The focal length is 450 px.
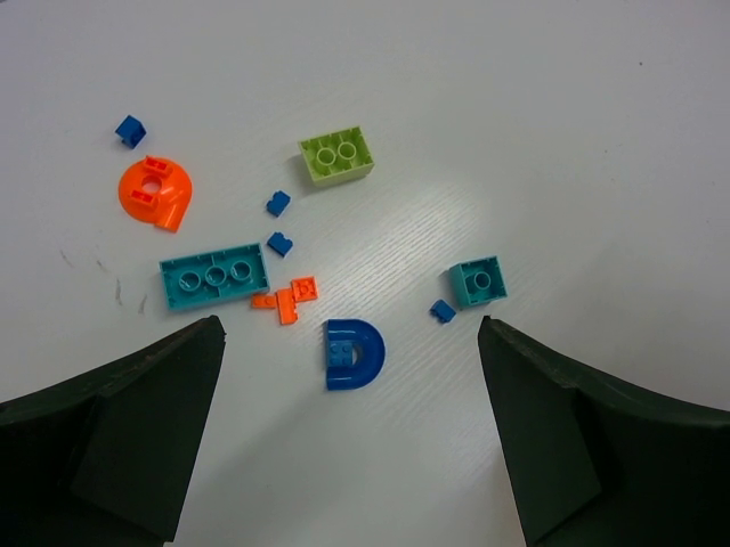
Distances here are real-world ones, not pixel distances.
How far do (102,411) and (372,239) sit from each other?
10.32 inches

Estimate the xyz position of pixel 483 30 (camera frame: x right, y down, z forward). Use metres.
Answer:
(0.100, -0.215, 0.391)

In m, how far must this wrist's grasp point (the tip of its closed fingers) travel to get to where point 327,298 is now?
0.172

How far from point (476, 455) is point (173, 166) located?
0.296 meters

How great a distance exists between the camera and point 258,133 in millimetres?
330

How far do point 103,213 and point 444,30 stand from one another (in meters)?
0.308

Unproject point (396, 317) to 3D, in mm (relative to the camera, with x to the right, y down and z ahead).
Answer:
(20, 32, 328)

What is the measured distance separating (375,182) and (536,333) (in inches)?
6.78

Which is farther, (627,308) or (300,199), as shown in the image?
(627,308)

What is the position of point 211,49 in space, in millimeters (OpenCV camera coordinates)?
(-119, -169, 334)

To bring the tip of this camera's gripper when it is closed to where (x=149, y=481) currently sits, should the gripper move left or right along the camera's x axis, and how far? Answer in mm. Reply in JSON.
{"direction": "left", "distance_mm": 43}

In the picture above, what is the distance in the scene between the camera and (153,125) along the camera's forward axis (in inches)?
12.39

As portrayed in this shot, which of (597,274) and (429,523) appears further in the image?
(597,274)

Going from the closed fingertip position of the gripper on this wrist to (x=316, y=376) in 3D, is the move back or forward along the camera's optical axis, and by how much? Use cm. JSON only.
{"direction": "forward", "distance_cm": 15.9}

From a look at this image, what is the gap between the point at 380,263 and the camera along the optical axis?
1.092ft

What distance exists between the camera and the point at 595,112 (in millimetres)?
402

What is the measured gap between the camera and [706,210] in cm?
41.0

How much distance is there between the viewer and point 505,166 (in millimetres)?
371

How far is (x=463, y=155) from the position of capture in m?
0.364

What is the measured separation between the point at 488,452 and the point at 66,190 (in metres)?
0.345

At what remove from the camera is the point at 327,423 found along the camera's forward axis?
0.999 feet

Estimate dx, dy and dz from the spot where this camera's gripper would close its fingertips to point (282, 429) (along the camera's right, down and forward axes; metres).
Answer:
(-0.051, 0.085, 0.149)

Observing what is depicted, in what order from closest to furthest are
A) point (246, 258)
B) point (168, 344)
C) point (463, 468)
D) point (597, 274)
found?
point (168, 344)
point (246, 258)
point (463, 468)
point (597, 274)

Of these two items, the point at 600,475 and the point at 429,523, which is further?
the point at 429,523

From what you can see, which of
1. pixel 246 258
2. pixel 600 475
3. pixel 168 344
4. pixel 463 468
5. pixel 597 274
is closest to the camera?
pixel 600 475

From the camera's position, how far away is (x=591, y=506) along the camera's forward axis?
0.076 meters
